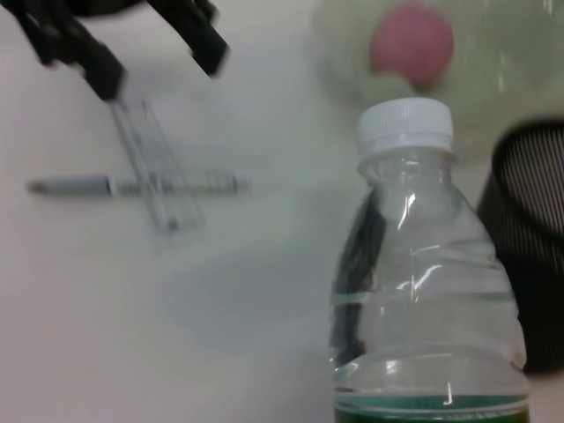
Question: Which has the lower depth value, the point at (70, 106) or the point at (284, 242)?
Answer: the point at (284, 242)

Question: Estimate, in the real 3D scene, the distance from the point at (70, 106) to the point at (129, 46). (in millimeters)
Answer: approx. 93 mm

Question: From the camera, how far is the point at (11, 141), in millimeters?
Answer: approx. 395 mm

Question: Check whether the point at (301, 387) lies at a greater depth than the point at (129, 46). Answer yes or no.
Answer: no

Question: how much behind the point at (106, 355) is the point at (189, 216)
(in millimeters)
Answer: approx. 67 mm

Question: Let me check the distance from the point at (301, 387) to the point at (189, 216). (in millimeters)
Answer: approx. 136 mm

Question: Compute the norm of the vector from the point at (11, 141) to the point at (106, 355). (in millimeters)
Answer: approx. 200 mm

